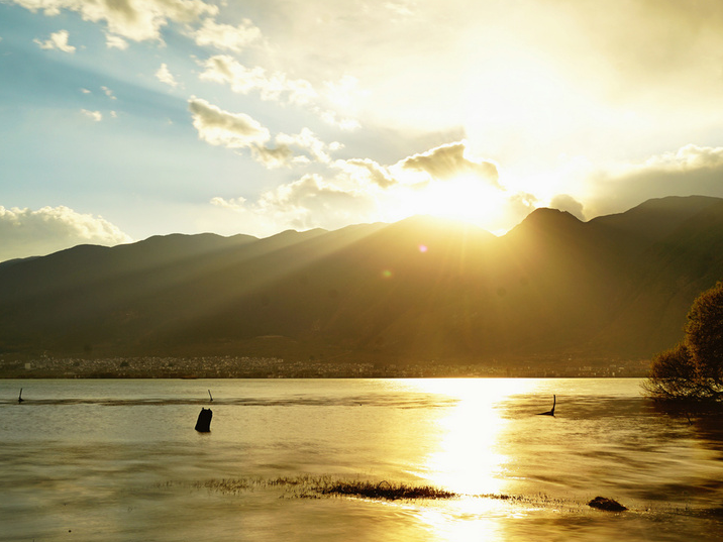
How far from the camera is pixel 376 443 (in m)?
55.1

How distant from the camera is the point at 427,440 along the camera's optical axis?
5760cm

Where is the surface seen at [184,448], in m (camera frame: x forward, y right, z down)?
(51.12, -14.24, 14.31)

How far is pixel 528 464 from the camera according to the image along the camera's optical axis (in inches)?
1627

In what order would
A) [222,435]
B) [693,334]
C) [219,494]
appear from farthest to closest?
[693,334], [222,435], [219,494]

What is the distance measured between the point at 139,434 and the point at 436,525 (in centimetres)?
4758

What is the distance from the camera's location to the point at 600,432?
61.8 meters

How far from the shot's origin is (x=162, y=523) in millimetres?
24460

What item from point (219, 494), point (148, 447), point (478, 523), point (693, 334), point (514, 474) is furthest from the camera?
point (693, 334)

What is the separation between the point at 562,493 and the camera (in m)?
31.2

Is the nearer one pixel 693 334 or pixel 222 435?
pixel 222 435

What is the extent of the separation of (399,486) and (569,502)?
8.59m

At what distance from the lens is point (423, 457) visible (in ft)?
151

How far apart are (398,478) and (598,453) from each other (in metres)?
18.9

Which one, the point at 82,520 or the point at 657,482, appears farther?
the point at 657,482

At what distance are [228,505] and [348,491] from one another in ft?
20.5

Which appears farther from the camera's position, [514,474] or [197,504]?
[514,474]

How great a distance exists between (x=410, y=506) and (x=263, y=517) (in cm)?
662

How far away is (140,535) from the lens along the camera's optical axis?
22.5 m

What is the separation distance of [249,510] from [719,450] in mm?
38321

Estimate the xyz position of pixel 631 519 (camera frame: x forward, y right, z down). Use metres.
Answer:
(24.46, 10.72, 9.85)

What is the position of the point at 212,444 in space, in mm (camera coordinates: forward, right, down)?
(54038, -12668, 14817)

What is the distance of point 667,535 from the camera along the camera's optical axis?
21736mm
